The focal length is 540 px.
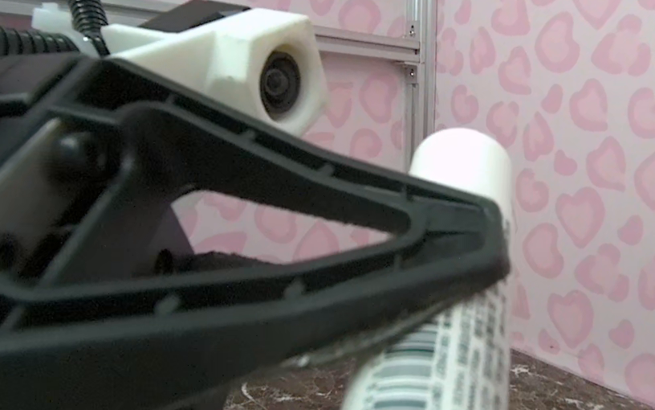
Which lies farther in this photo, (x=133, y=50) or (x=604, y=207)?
(x=604, y=207)

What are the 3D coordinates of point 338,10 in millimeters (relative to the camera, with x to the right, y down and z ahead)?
(22, -258, 792)

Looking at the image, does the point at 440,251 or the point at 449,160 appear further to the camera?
the point at 449,160

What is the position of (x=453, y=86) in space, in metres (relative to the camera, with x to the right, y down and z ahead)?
(0.198, -0.173, 0.823)

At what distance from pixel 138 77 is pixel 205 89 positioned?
5.3 centimetres

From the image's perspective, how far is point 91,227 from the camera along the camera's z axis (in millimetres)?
93

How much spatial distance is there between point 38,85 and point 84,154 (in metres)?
0.016

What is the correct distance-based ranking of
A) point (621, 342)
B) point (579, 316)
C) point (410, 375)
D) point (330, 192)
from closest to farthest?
point (410, 375) < point (330, 192) < point (621, 342) < point (579, 316)

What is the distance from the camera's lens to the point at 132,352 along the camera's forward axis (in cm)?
7.5

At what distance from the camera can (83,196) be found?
0.104 metres

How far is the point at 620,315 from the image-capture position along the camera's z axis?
60.7cm

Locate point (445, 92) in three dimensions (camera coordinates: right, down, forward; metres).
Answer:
(0.188, -0.168, 0.841)

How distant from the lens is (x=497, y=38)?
744 millimetres

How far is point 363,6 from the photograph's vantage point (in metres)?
0.812

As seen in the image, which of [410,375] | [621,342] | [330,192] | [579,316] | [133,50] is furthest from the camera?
[579,316]

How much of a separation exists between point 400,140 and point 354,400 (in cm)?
81.5

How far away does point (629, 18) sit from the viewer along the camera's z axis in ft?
1.882

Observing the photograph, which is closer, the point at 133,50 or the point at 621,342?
the point at 133,50

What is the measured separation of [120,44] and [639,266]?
599mm

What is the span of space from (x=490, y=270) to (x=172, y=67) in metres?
0.110

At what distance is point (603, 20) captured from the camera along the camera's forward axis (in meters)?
0.602

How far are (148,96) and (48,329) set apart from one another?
0.048 m

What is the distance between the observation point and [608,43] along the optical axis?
59.9 centimetres
